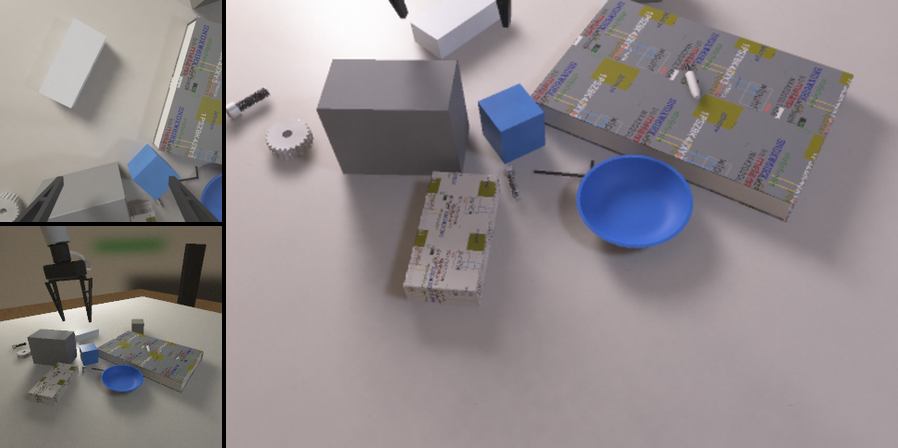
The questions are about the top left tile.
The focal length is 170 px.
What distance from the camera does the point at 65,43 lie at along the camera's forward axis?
0.20 meters

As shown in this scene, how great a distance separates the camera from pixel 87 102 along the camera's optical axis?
0.23m

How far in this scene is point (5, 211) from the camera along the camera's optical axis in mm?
239

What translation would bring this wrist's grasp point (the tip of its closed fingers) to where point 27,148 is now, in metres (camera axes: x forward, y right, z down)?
(0.092, -0.118, -0.008)

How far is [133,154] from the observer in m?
0.25

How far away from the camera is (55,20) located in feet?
0.71

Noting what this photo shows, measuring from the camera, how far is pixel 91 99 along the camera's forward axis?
0.23 m

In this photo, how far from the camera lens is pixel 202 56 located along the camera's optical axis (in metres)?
0.21

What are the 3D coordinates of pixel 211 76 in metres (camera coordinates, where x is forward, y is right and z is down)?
(0.211, 0.126, -0.044)

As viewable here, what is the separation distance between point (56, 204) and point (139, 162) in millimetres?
108

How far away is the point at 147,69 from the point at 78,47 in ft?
0.31

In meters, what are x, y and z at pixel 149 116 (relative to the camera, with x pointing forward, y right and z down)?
(0.240, 0.054, 0.008)

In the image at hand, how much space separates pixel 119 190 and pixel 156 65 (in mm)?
162

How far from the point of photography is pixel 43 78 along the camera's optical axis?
0.22 metres

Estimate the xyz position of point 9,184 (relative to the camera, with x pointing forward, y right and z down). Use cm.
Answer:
(24.1, -13.9, 10.1)

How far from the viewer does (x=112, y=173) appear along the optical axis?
0.709 feet

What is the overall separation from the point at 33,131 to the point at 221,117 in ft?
0.82

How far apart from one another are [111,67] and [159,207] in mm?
222

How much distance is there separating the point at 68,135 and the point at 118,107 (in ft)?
0.26
